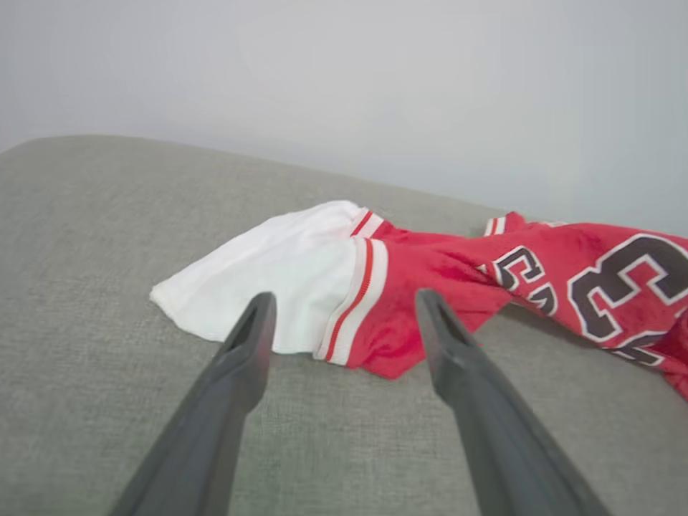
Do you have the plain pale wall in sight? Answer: Yes.
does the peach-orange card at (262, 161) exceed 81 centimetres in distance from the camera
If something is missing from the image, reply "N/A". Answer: N/A
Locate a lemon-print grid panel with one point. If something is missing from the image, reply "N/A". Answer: N/A
